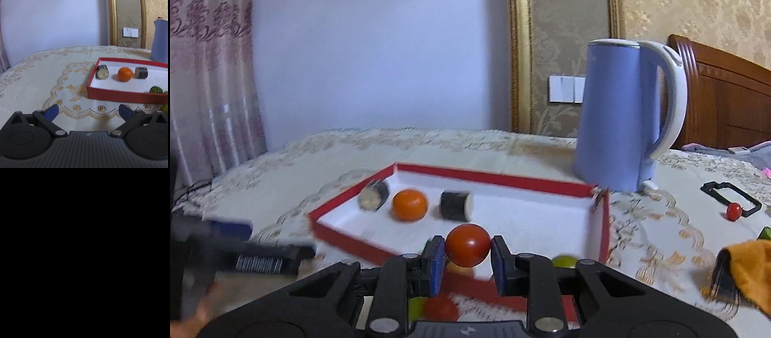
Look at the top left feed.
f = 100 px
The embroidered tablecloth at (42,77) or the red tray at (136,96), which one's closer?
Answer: the red tray
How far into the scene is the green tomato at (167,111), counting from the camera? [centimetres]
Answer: about 12.2 cm
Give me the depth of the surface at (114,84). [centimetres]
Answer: about 25.4 cm
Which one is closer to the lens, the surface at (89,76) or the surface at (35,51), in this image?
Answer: the surface at (89,76)
